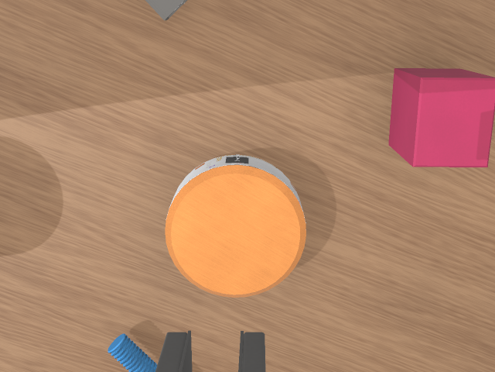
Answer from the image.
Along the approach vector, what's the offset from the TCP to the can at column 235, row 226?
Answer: 0.198 meters.
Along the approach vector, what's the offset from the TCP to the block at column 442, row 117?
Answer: 0.176 meters.
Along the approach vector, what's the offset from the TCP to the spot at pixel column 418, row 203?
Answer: 0.235 meters.
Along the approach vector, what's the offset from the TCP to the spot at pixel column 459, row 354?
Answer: 0.238 meters.
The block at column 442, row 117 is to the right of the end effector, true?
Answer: Yes.
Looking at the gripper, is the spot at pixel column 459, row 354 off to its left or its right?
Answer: Right.
